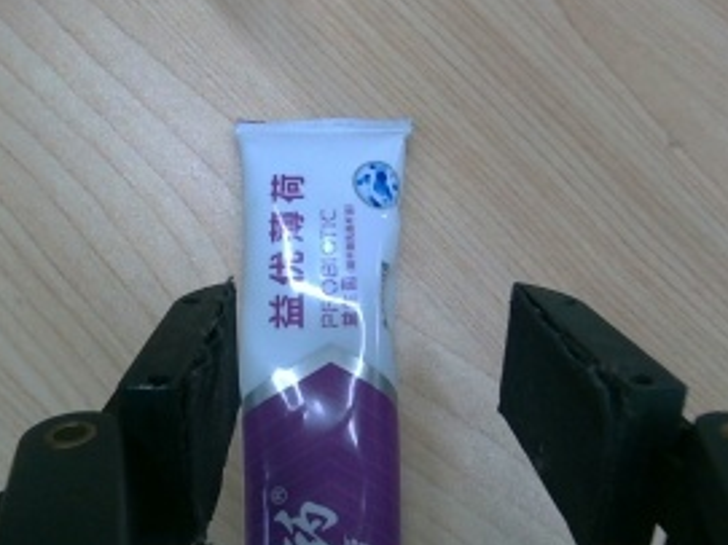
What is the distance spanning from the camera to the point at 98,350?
5.55 inches

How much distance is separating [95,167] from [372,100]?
0.077 meters

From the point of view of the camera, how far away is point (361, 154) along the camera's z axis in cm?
14.4

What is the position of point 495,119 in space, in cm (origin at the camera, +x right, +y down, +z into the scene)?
(3.6, -4.2, 16.6)

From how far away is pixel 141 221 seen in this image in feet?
0.490

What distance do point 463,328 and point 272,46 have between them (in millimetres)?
94

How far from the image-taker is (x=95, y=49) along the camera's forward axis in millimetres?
159

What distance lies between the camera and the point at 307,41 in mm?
166

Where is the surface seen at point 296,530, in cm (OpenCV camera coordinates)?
(-1.4, 5.4, 11.8)

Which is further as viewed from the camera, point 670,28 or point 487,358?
point 670,28

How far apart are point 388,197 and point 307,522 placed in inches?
2.99

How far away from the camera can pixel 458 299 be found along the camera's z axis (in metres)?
0.154

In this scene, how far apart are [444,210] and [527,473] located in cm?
7.0

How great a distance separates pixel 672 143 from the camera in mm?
170

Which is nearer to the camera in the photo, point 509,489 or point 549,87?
point 509,489

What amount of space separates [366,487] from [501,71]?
4.69 inches

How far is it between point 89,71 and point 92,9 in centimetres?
1.9

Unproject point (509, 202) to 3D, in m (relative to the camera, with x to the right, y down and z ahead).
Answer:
(0.039, -0.019, 0.161)

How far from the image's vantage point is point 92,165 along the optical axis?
0.151 meters

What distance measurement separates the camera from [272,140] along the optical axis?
0.146 metres

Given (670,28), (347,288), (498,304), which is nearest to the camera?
(347,288)

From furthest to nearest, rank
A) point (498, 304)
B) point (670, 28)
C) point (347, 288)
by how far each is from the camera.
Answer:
point (670, 28) > point (498, 304) > point (347, 288)

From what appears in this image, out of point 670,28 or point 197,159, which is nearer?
point 197,159
